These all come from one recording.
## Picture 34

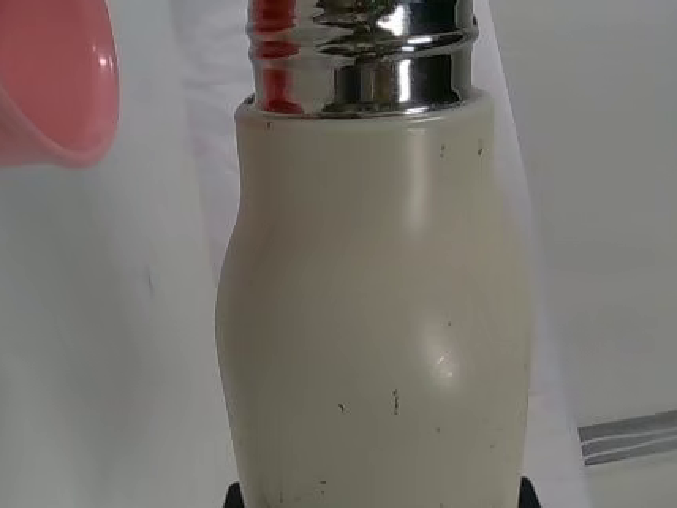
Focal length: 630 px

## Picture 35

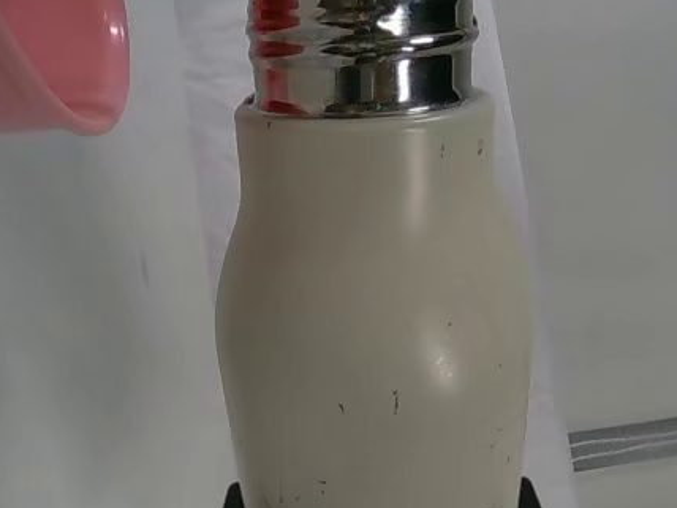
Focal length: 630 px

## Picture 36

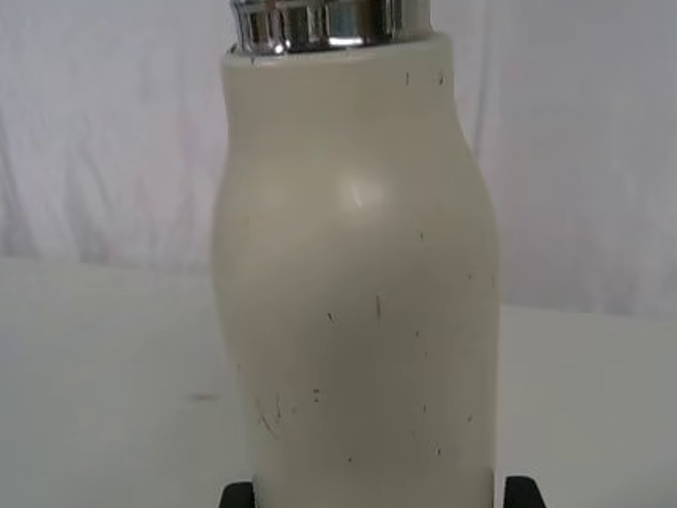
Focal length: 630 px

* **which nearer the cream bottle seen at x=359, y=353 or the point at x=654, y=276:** cream bottle seen at x=359, y=353
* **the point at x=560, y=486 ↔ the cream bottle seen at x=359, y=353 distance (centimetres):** 20.4
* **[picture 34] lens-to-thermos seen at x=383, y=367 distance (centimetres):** 11.9
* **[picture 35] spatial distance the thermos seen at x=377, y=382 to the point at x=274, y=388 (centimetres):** 2.2
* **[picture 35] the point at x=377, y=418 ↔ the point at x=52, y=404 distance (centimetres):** 17.7
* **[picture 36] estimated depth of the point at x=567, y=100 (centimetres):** 44.9
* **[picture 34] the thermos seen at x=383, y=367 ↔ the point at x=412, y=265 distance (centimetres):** 2.1
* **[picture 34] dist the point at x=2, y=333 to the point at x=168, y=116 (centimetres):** 31.8
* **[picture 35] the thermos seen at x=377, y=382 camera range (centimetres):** 11.7
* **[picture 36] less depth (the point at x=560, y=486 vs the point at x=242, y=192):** point at x=242, y=192
